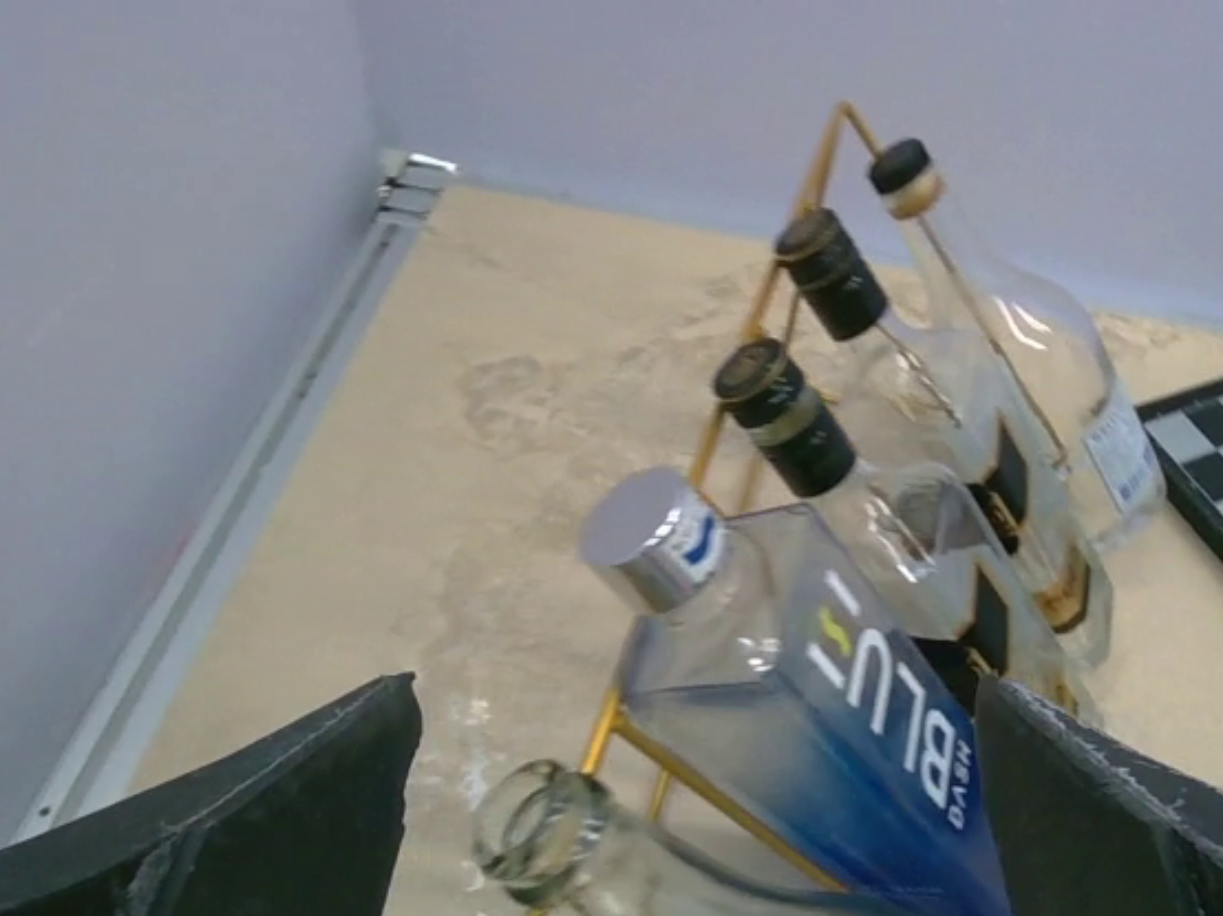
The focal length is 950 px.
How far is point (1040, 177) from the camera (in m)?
0.69
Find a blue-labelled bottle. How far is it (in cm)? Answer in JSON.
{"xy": [782, 685], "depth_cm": 24.7}
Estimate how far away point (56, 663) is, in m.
0.47
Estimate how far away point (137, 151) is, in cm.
46.3
